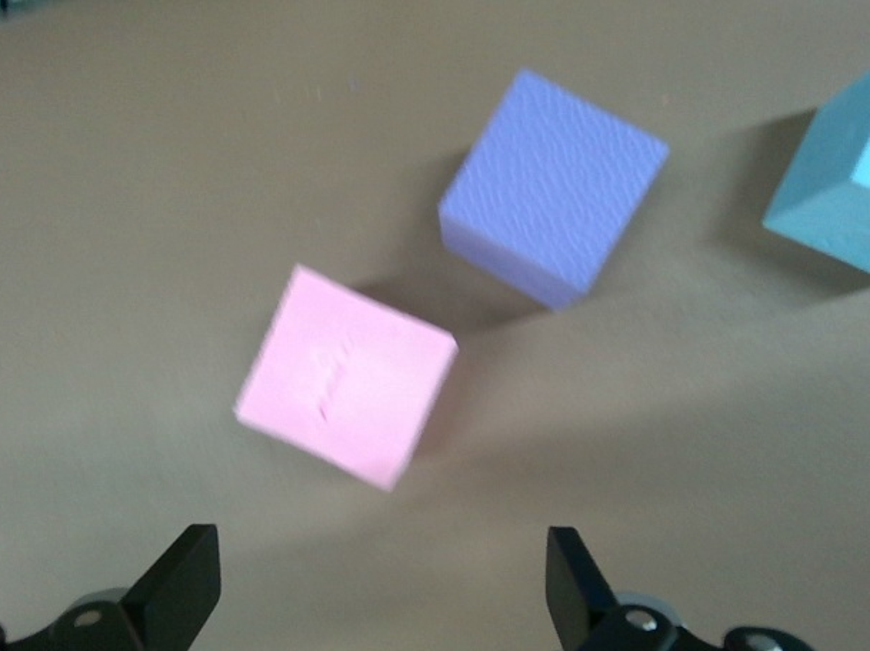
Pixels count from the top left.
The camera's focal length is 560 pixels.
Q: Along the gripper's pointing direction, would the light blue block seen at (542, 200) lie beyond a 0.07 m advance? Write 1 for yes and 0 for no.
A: 0
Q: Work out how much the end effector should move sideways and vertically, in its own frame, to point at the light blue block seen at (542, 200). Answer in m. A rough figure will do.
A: right: 0.05 m; up: 0.11 m
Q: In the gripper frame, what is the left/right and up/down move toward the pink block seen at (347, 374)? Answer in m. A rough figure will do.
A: left: 0.01 m; up: 0.05 m
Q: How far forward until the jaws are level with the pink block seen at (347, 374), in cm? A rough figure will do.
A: 4 cm
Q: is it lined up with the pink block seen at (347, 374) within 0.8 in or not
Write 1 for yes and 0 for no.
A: 0
